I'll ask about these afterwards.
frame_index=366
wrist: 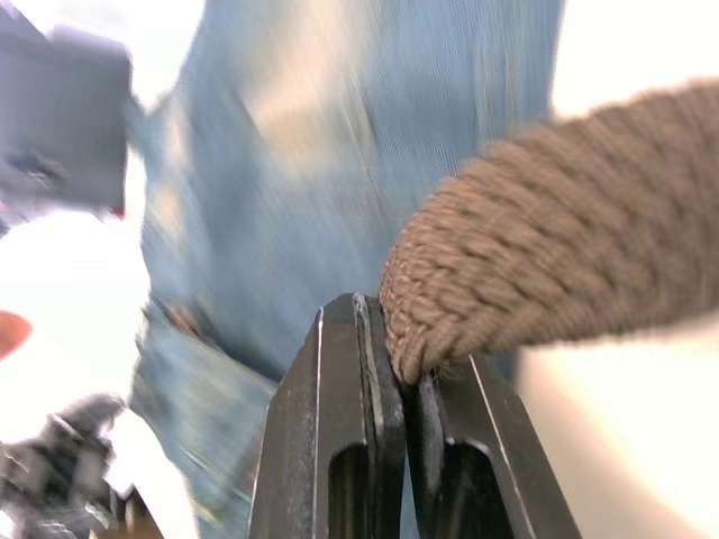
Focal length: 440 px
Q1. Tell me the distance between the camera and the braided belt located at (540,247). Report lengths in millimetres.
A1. 57 mm

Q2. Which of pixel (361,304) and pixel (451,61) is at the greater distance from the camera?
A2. pixel (451,61)

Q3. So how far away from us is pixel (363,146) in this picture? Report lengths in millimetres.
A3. 162 mm

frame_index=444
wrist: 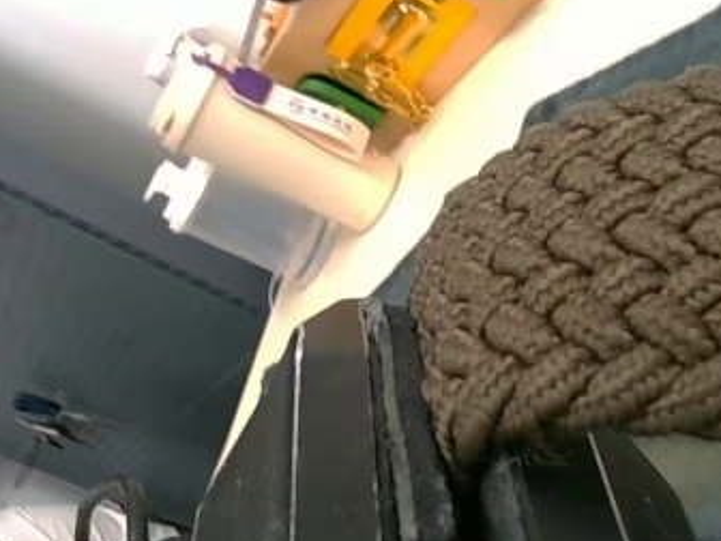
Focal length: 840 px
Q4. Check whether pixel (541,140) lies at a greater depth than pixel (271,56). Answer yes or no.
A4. no

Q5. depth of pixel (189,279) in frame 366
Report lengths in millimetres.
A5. 276 mm

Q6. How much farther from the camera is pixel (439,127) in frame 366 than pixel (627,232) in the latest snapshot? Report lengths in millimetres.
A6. 73 mm

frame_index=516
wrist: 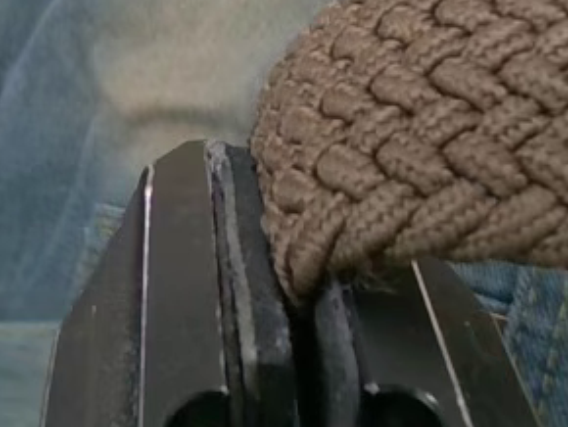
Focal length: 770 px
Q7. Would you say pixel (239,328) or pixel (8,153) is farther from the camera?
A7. pixel (8,153)

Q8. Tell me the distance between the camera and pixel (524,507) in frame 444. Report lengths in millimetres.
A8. 60 mm

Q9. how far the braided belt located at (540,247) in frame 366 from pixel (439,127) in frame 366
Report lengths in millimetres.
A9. 91 mm

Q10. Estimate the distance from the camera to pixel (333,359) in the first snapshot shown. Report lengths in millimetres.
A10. 64 mm

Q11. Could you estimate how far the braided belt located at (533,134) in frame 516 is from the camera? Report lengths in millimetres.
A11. 62 mm

